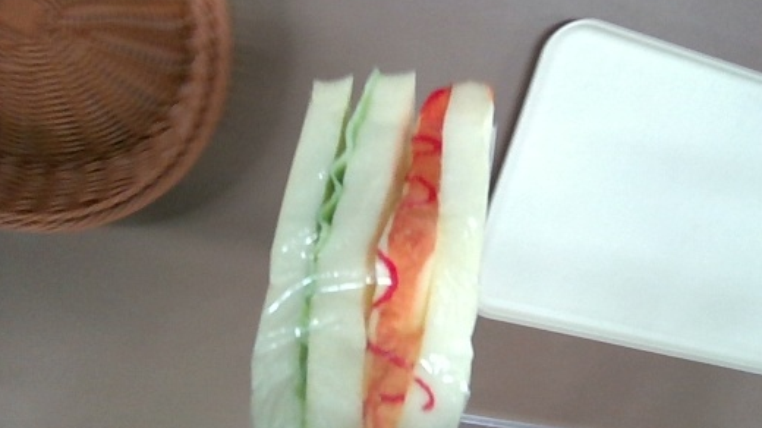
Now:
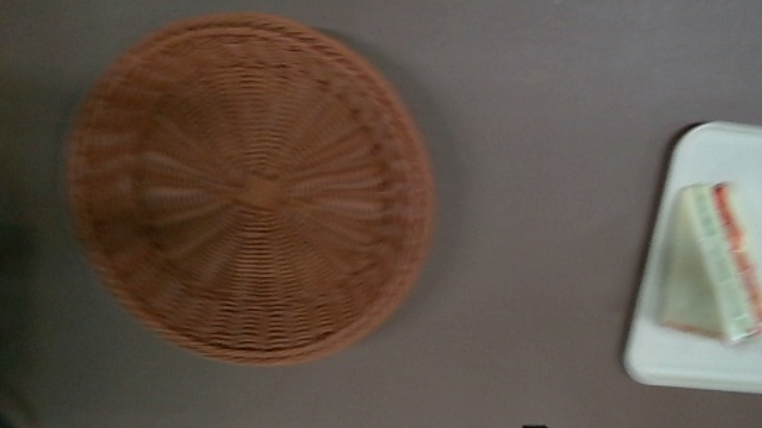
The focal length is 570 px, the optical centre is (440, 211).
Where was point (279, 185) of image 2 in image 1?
[45, 7]
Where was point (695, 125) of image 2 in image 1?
[572, 20]
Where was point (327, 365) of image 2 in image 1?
[112, 248]
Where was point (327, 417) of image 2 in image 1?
[111, 309]
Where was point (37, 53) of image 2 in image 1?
out of view
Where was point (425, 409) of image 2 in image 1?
[230, 314]
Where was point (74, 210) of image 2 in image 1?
out of view
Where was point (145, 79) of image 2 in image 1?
out of view
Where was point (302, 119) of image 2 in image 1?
out of view
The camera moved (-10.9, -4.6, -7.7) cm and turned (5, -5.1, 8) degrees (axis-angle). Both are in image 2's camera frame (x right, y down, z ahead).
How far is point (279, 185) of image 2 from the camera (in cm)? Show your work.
Match in image 1: (45, 7)
Lens distortion: small
Corrected for the turn = (45, 7) rotated by (-5, 5.1, -8) degrees = (104, 120)
Parallax in x = 104 − 279 = -175 px
Pixels from centre = 104 − 440 = -336 px
Depth = (focal length × move right − pixels from centre × move ahead) / parallax = (570 × (-10.9) − (-336) × (-7.7)) / (-175) = (-6213 − 2587.2) / (-175) = -8800.2 / (-175) = 50.3 cm
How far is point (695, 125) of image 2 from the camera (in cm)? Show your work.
Match in image 1: (572, 20)
Lens distortion: small
Corrected for the turn = (572, 20) rotated by (-5, 5.1, -8) degrees = (598, 50)
Parallax in x = 598 − 695 = -97 px
Pixels from centre = 598 − 440 = 158 px
Depth = (focal length × move right − pixels from centre × move ahead) / parallax = (570 × (-10.9) − 158 × (-7.7)) / (-97) = (-6213 − (-1216.6)) / (-97) = -4996.4 / (-97) = 51.5 cm
